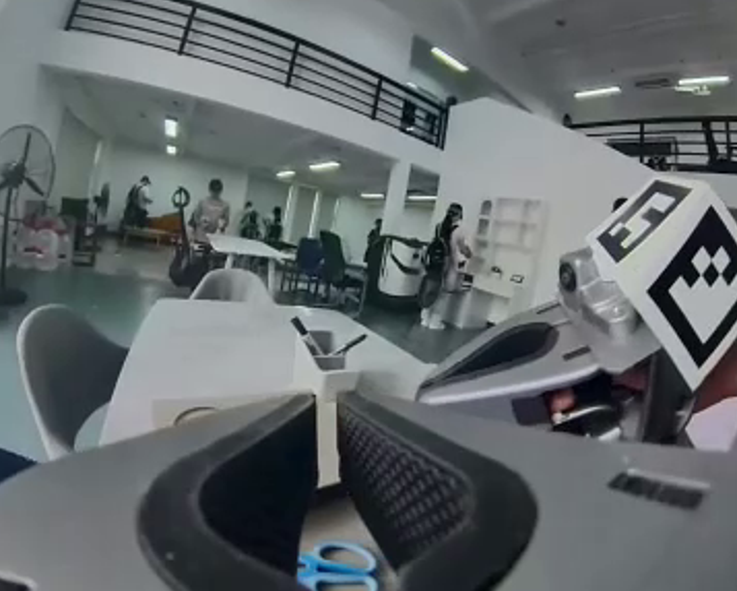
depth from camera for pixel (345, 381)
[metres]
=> 0.57 m.
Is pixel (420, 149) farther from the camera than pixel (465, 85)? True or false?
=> False.
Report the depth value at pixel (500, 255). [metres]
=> 4.18 m.
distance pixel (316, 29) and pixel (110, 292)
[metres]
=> 4.39 m.
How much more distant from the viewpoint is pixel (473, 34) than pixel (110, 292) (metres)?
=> 2.14 m.
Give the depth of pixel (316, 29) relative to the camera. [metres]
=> 3.35 m.
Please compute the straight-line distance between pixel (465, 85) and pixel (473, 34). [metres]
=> 1.55 m.
